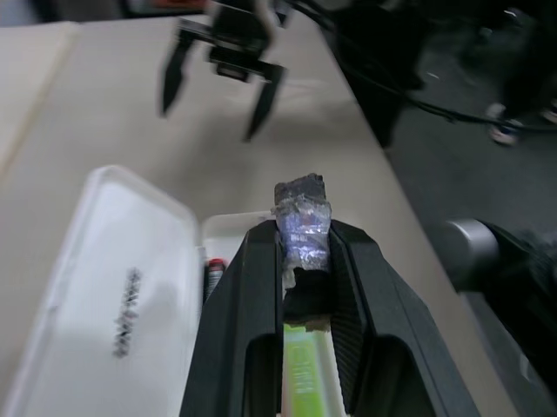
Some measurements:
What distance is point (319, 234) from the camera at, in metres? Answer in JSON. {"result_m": 0.089}
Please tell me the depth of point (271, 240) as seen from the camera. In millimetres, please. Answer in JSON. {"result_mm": 82}
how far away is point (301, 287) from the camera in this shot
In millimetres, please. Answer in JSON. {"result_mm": 84}
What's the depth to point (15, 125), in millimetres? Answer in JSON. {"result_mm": 402}
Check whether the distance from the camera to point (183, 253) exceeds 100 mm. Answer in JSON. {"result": true}
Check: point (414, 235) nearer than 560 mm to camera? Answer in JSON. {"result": true}
